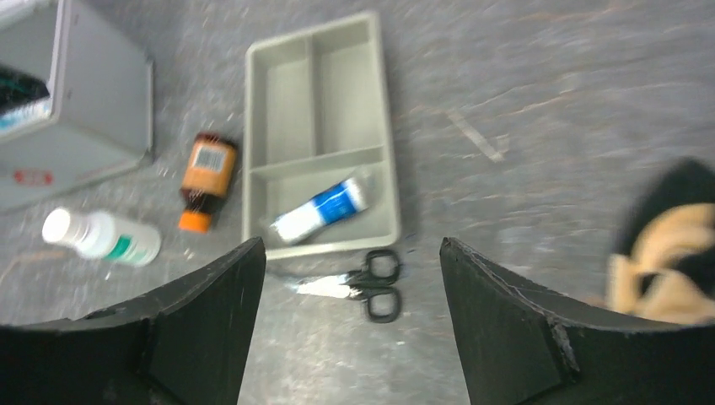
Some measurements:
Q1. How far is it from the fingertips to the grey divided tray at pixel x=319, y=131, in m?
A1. I estimate 0.238 metres.

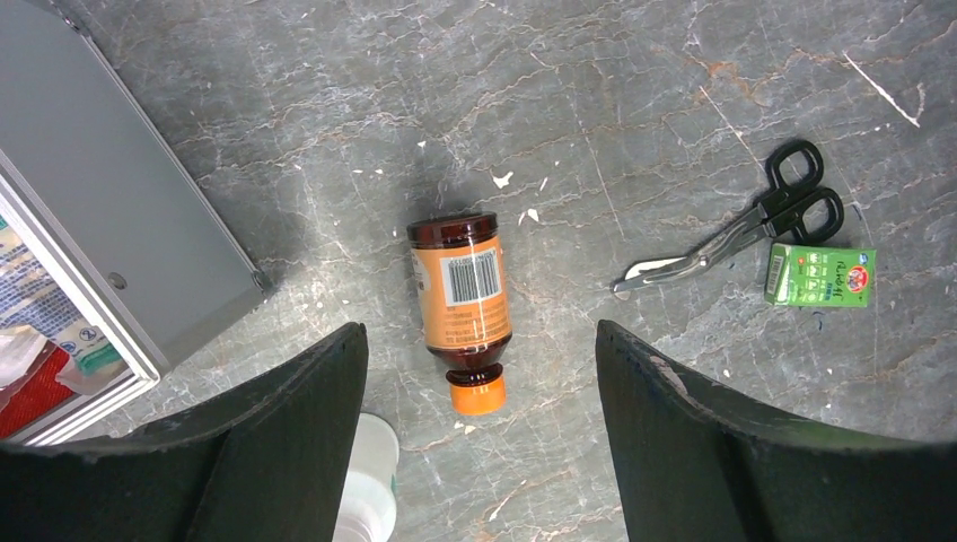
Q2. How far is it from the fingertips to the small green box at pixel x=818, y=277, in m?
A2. I estimate 0.229 metres.

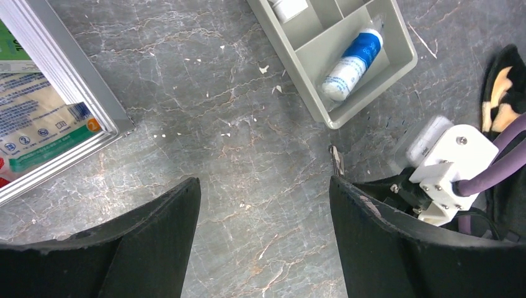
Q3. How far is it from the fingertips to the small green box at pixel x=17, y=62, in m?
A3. I estimate 0.172 metres.

